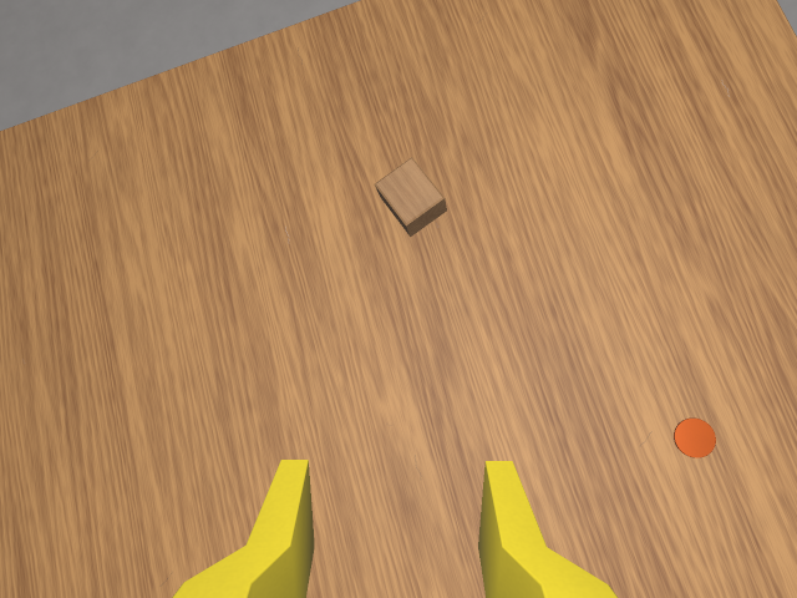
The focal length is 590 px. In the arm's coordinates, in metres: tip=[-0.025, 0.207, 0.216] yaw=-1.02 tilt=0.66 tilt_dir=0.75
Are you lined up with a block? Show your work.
Block: at (411, 197)
Spot straight below the gripper: (456, 457)
Offset right in the picture ≈ -0.024 m
Offset up in the picture ≈ 0.157 m
Picture right, in the arm's axes = (cos(yaw), sin(yaw)) = (cos(-1.02), sin(-1.02)) = (0.523, -0.852)
Picture up, in the arm's axes = (-sin(yaw), cos(yaw)) = (0.852, 0.523)
Move = offset right × picture right + offset up × picture up = -0.024 × (0.523, -0.852) + 0.157 × (0.852, 0.523) = (0.121, 0.103) m
Target = tip + move = (-0.025, 0.207) + (0.121, 0.103) = (0.096, 0.310) m
Distance to move = √(0.121² + 0.103²) = 0.159 m
Lined up (within 0.02 m)? 0.159 ≥ 0.02, so no
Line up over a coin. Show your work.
Coin: at (694, 437)
Spot straight below the gripper: (456, 457)
Offset right in the picture ≈ 0.134 m
Offset up in the picture ≈ 0.012 m
Picture right, in the arm's axes = (cos(yaw), sin(yaw)) = (cos(-1.02), sin(-1.02)) = (0.523, -0.852)
Picture up, in the arm's axes = (-sin(yaw), cos(yaw)) = (0.852, 0.523)
Move = offset right × picture right + offset up × picture up = 0.134 × (0.523, -0.852) + 0.012 × (0.852, 0.523) = (0.080, -0.108) m
Target = tip + move = (-0.025, 0.207) + (0.080, -0.108) = (0.055, 0.099) m
Distance to move = √(0.080² + (-0.108)²) = 0.134 m
Lined up to begin with (within 0.02 m)? 0.134 ≥ 0.02, so no
